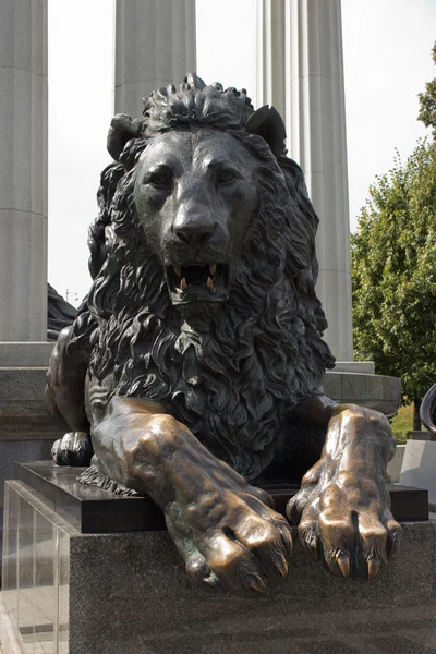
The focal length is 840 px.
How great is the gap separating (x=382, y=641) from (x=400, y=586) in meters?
0.19

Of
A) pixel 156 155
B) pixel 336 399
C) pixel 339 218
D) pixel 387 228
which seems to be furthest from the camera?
pixel 387 228

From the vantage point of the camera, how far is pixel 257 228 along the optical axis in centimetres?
345

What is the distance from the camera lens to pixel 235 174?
3293mm

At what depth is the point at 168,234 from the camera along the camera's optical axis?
311 centimetres

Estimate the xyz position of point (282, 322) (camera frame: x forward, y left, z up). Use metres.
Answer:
(3.55, -0.27, 0.02)

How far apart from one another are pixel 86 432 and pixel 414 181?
28.4 meters

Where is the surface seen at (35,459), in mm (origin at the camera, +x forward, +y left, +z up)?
(7707, 1679, -1218)

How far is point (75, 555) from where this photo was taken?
2693mm

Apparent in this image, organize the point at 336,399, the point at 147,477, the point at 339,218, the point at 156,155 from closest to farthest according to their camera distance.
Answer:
the point at 147,477 → the point at 156,155 → the point at 336,399 → the point at 339,218

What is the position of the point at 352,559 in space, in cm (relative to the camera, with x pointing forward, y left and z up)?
(245, -39, -68)

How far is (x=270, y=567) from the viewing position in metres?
2.38

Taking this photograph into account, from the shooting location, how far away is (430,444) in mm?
7480

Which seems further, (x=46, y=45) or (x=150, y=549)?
(x=46, y=45)

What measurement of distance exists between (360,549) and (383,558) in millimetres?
77

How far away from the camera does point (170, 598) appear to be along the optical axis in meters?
2.73

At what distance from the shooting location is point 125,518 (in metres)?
2.80

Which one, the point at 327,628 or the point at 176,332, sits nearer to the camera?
the point at 327,628

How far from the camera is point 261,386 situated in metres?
3.44

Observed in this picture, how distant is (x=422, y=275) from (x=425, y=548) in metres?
26.7

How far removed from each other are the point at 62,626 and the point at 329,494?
98cm

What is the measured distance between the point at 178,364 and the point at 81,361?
104 centimetres

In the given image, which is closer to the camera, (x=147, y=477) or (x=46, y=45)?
(x=147, y=477)
